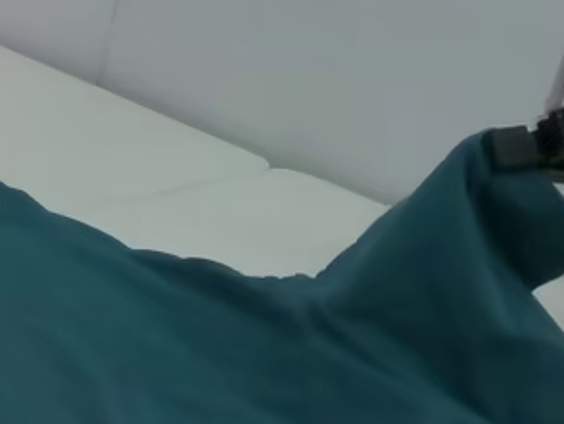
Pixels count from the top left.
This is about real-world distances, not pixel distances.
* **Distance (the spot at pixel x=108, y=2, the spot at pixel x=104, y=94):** 83 mm.
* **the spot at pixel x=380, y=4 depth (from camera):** 903 mm.
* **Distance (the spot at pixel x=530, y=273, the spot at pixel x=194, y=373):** 163 mm.
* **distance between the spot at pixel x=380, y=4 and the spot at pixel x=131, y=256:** 365 mm.
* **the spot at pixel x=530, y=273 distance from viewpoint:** 551 mm.
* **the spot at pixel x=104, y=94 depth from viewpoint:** 990 mm.
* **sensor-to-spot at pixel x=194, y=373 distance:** 517 mm.
